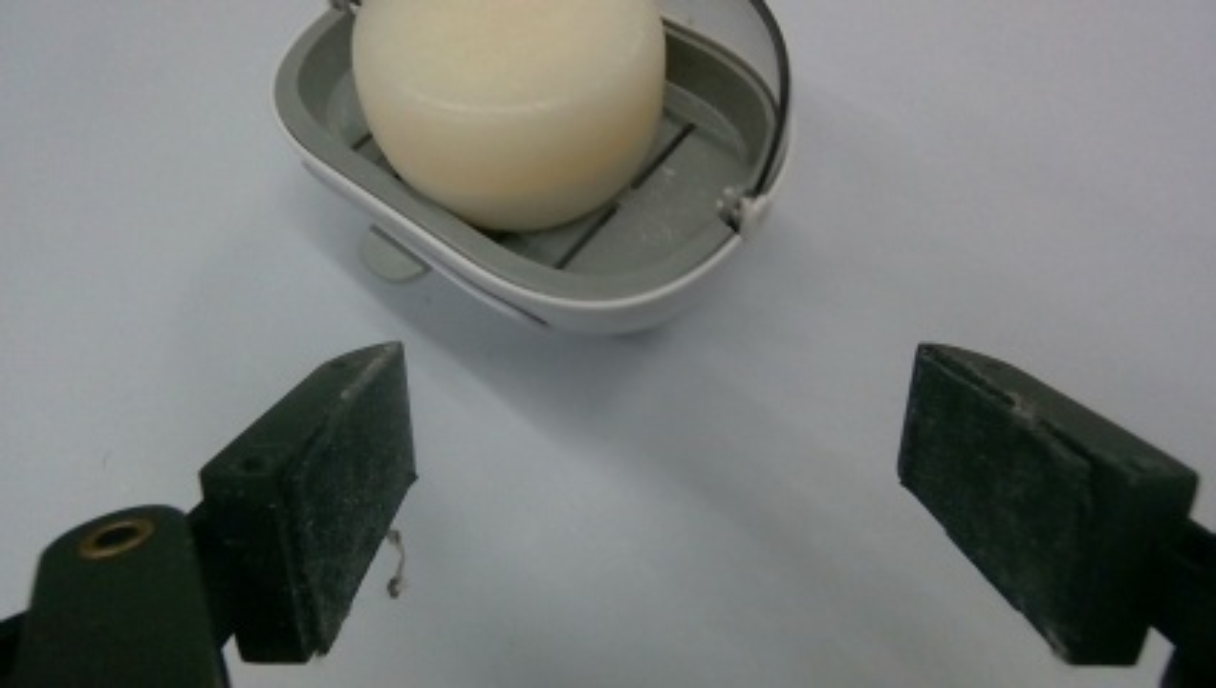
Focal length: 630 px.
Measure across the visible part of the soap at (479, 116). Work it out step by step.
Real size: about 6.2 cm
Opposite edges: (365, 116), (658, 116)
Apparent size = 658 - 365 = 293 px
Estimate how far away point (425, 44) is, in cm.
12.5
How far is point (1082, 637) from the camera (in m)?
0.07
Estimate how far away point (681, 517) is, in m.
0.15
